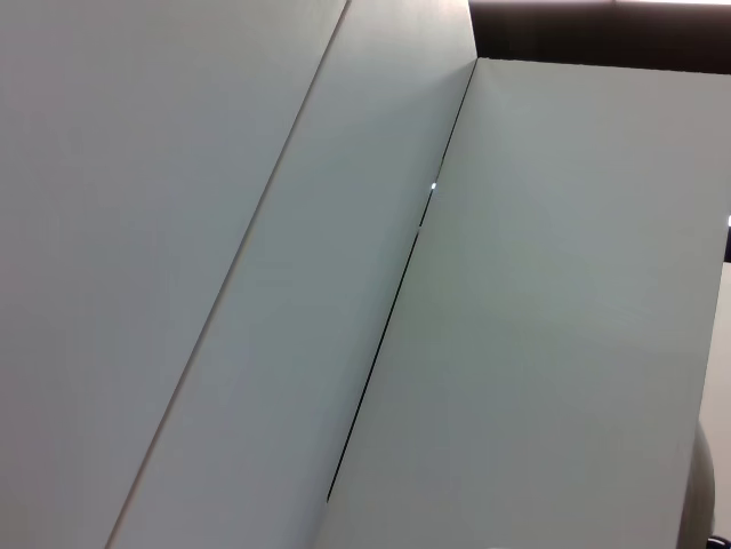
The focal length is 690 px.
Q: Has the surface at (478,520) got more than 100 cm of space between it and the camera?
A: no
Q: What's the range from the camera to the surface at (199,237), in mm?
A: About 525 mm.
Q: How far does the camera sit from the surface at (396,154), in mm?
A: Depth: 846 mm.
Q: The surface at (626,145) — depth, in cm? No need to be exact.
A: 94 cm, roughly.
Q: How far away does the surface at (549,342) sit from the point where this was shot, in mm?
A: 860 mm from the camera.
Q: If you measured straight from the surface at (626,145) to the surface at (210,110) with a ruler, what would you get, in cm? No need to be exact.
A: 64 cm or so.
